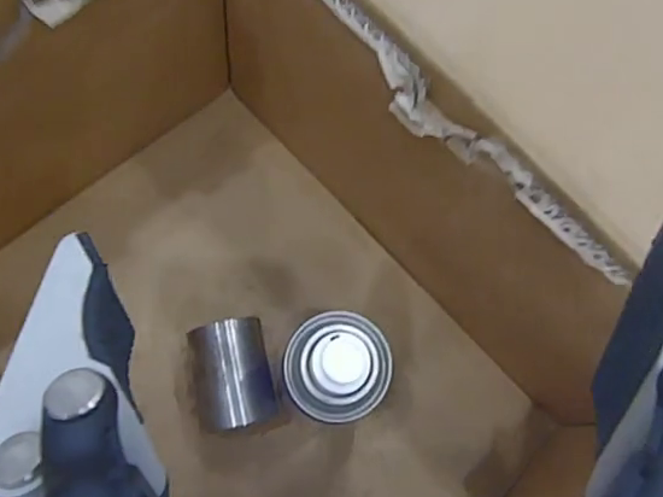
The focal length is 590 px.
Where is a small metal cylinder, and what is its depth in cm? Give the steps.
Pixel: (233, 375)
Opposite edges: (223, 319), (243, 430)
Size in pixels = sqrt((243 - 223)^2 + (430 - 319)^2) = 113 px
True size: about 5.3 cm
Depth = focal length * true size / size in pixels = 590 * 5.3 / 113 = 27.7 cm
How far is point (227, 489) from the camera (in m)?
0.305
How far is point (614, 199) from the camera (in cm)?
21.4
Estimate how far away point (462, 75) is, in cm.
21.7
